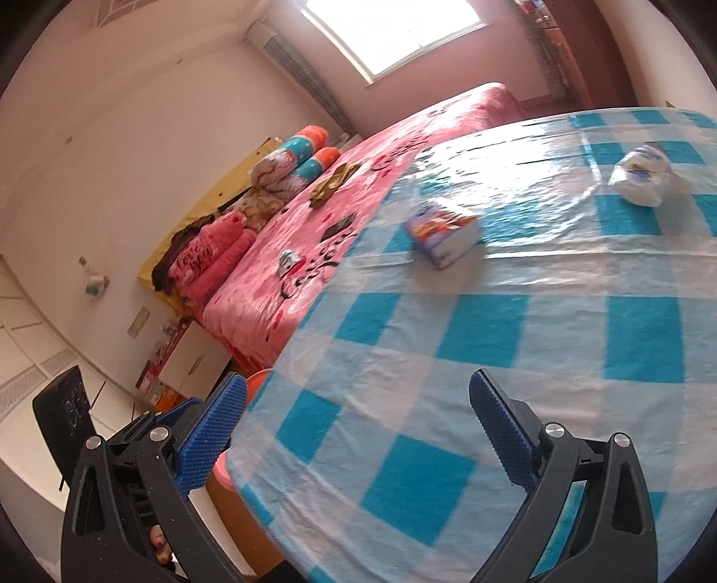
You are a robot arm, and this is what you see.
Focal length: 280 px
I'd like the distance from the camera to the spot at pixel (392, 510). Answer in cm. It's about 12.3 centimeters away.
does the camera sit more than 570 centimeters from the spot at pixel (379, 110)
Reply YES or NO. NO
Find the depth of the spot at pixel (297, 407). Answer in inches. About 9.0 inches from the camera.
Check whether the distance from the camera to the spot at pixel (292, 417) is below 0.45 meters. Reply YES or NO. YES
